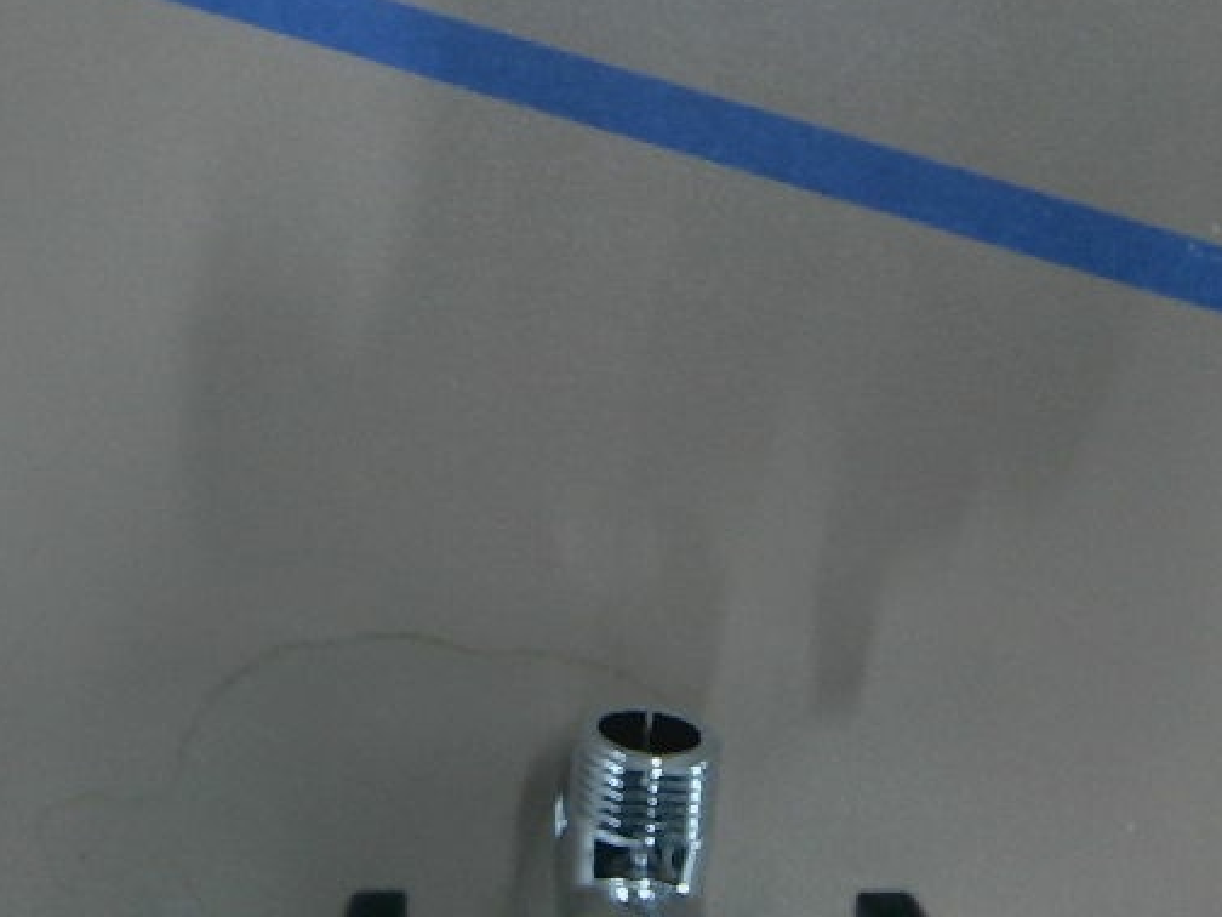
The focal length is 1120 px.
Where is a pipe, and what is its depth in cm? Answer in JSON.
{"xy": [638, 809], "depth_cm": 15.2}
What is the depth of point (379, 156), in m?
0.179
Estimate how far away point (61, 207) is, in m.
0.180
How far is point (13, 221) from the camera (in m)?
0.180
